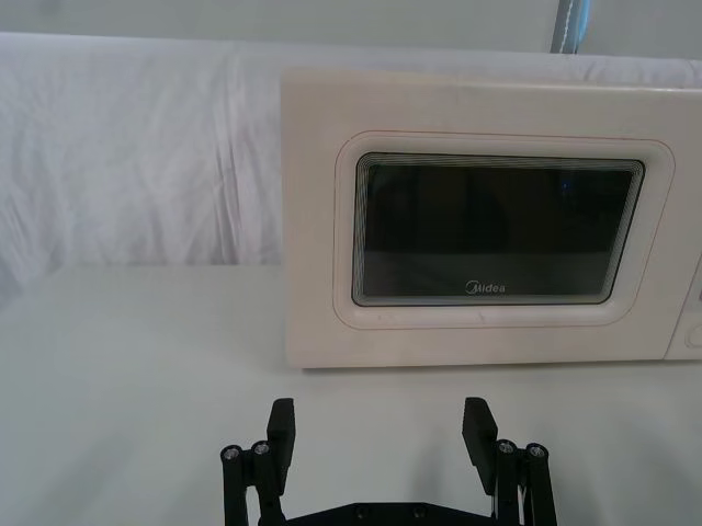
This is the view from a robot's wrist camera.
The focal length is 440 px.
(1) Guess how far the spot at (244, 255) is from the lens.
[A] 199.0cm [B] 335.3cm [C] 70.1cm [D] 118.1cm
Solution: [C] 70.1cm
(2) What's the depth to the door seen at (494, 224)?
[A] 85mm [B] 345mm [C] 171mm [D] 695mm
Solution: [B] 345mm
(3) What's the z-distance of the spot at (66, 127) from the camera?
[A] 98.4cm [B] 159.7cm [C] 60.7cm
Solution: [C] 60.7cm
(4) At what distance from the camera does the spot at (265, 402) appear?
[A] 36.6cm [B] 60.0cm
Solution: [A] 36.6cm
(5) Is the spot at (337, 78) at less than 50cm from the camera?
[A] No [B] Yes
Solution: [B] Yes
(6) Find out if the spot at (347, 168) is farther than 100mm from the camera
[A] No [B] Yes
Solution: [B] Yes
